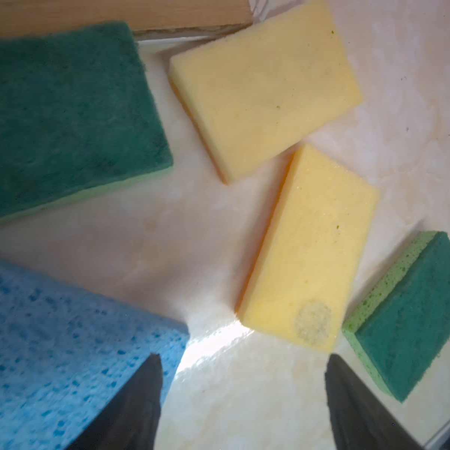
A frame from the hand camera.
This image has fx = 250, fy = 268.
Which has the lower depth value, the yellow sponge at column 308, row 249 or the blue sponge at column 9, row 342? In the comparison between the yellow sponge at column 308, row 249 and the blue sponge at column 9, row 342, the closer to the camera is the blue sponge.
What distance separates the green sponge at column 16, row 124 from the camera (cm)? Measured from the camera, the green sponge at column 16, row 124 is 11.0 cm away.
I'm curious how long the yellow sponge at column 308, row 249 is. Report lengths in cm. Tip to tip, the yellow sponge at column 308, row 249 measures about 11.2 cm.
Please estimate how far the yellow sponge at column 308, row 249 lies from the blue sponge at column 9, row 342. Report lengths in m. As the crow flies, the yellow sponge at column 308, row 249 to the blue sponge at column 9, row 342 is 0.159 m.
